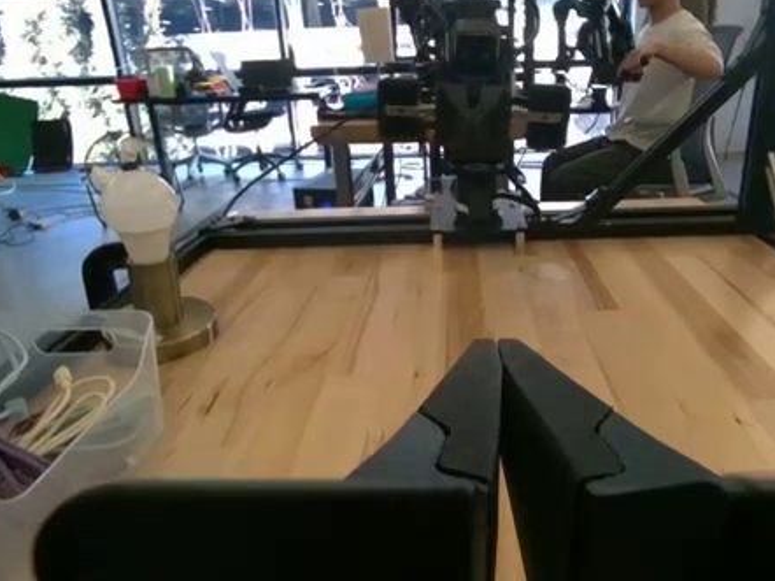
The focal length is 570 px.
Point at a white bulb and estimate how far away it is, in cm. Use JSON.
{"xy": [137, 197], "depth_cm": 46.1}
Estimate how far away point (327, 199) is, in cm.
253.4
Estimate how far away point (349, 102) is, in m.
2.163
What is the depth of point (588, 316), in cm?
53.8
